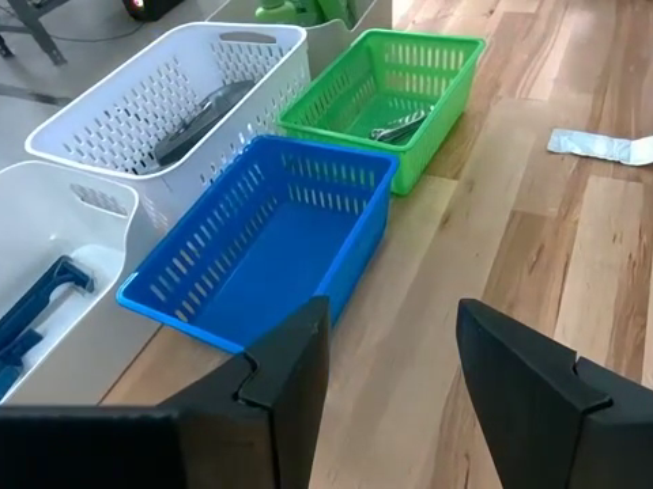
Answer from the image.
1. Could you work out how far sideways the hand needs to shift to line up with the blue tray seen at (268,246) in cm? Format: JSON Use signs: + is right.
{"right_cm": -7.4}
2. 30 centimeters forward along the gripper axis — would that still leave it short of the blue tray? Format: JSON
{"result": false}
